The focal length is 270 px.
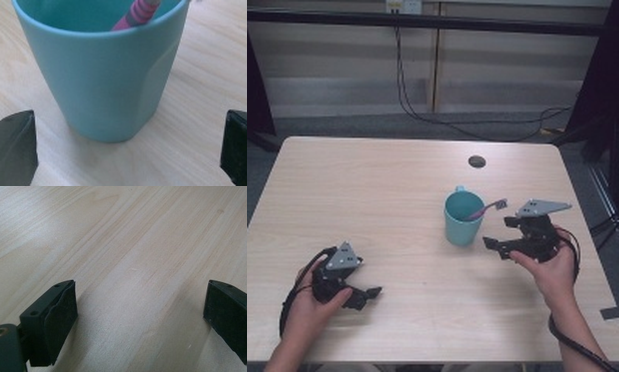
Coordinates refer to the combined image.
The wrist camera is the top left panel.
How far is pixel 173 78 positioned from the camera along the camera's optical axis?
228 mm

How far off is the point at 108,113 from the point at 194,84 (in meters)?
0.10

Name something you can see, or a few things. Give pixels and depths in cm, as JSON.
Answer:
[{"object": "cup", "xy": [105, 67], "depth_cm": 11.9}, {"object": "toothbrush", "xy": [147, 2], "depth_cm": 9.9}]

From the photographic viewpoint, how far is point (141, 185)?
170mm

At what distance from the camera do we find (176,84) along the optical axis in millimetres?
223

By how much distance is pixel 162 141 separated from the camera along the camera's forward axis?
190 mm

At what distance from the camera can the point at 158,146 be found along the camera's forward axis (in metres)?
0.19

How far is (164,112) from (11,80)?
13.0cm

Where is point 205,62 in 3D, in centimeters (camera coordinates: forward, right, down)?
(23.9, 6.9, -2.6)

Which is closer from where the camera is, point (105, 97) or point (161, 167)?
point (105, 97)

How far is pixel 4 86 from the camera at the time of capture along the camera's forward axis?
0.22m

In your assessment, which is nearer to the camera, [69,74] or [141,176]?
[69,74]

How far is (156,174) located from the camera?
0.574 ft

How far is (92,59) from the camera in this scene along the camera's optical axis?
0.378 ft

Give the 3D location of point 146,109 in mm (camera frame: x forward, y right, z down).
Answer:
(177, 14, 11)

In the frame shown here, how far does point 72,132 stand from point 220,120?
4.23 inches

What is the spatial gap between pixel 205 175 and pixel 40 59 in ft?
0.40

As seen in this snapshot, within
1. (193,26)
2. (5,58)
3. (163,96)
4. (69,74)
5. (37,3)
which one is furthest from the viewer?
(193,26)
